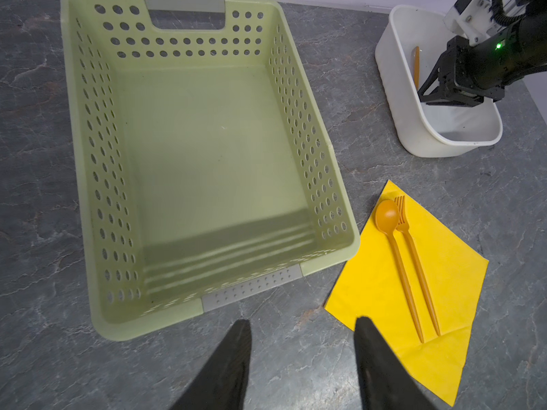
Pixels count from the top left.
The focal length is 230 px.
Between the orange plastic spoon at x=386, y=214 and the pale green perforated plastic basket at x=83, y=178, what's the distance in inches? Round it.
Approx. 13 inches.
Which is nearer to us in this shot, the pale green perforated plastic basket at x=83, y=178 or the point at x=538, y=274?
The pale green perforated plastic basket at x=83, y=178.
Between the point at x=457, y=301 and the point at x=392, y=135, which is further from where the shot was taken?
The point at x=392, y=135.
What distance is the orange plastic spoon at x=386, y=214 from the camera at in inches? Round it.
Approx. 12 inches.
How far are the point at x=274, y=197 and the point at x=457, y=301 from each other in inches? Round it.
Approx. 12 inches.
